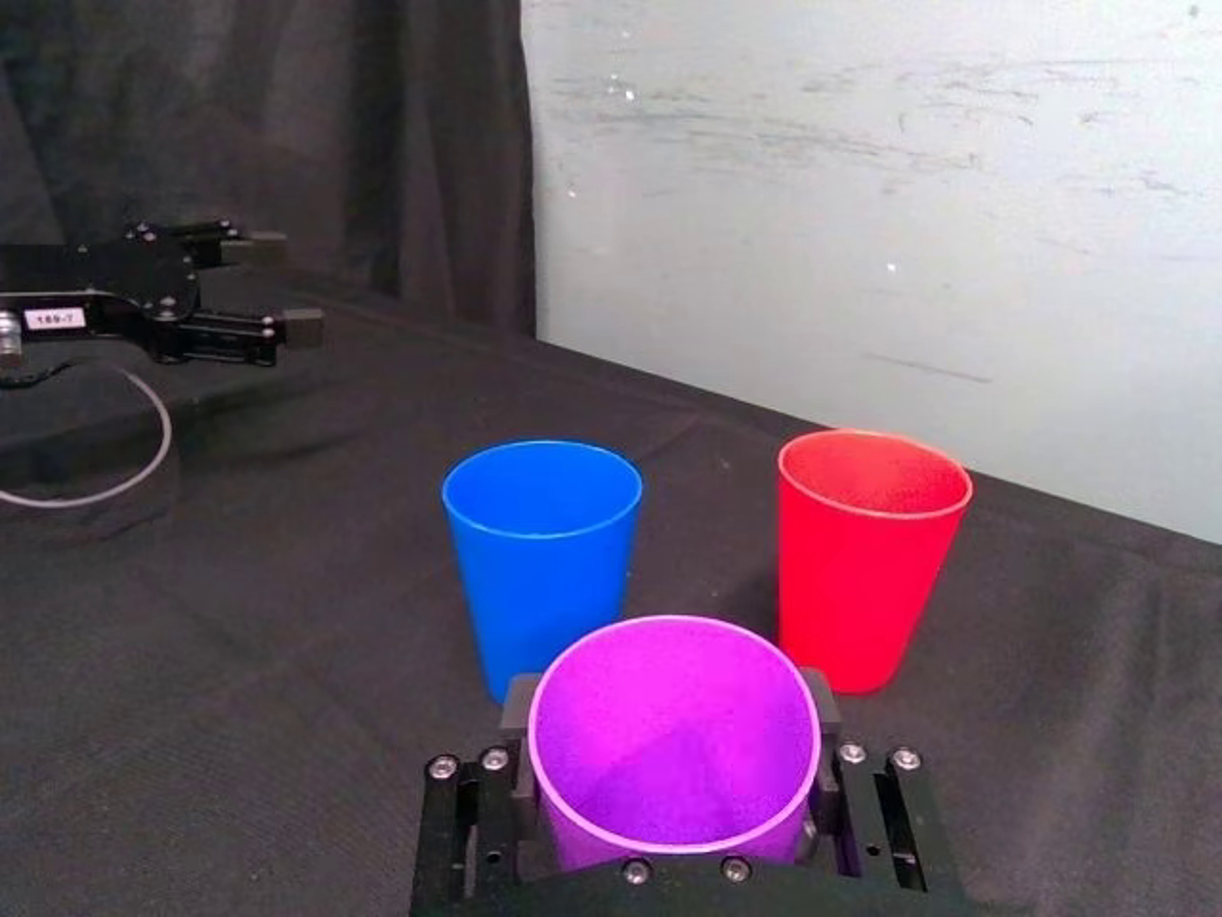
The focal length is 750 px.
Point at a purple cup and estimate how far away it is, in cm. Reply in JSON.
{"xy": [673, 726], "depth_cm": 18.6}
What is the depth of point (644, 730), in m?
0.186
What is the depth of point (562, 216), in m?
0.930
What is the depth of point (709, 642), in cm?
17.8
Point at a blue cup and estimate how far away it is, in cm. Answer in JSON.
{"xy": [541, 511], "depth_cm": 27.6}
